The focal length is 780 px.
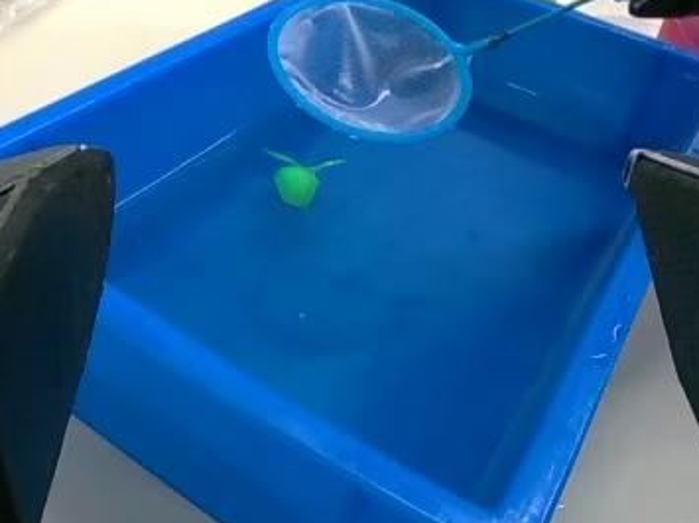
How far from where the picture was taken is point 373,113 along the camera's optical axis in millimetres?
280

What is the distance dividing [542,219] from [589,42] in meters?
0.088

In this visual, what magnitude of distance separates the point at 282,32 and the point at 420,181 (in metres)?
0.112

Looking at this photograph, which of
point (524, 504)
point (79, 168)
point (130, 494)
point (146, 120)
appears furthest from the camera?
point (146, 120)

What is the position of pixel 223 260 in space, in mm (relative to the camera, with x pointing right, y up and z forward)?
(-50, 1, 305)

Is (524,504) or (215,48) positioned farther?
(215,48)

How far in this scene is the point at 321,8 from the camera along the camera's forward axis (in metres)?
0.289

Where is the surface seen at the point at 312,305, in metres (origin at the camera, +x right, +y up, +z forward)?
(-0.014, -0.016, 0.295)

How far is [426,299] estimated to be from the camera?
12.00 inches

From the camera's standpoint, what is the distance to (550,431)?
0.606 feet

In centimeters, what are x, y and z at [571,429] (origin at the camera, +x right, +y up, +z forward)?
(5.2, -3.9, 18.7)

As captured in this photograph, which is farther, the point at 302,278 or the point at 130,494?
the point at 302,278

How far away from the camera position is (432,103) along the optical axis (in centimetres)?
28.3

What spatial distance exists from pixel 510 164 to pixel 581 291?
9.1cm

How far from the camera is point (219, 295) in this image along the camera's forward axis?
291mm

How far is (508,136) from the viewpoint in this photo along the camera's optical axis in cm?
40.9

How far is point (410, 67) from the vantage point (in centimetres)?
29.2

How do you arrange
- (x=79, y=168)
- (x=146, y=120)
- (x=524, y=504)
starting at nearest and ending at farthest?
(x=79, y=168) < (x=524, y=504) < (x=146, y=120)

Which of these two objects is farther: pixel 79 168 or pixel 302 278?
pixel 302 278

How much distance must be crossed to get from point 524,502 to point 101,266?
0.363ft

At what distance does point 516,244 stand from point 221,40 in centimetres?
15.1

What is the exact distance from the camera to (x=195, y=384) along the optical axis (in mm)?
180

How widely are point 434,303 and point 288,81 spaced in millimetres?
102
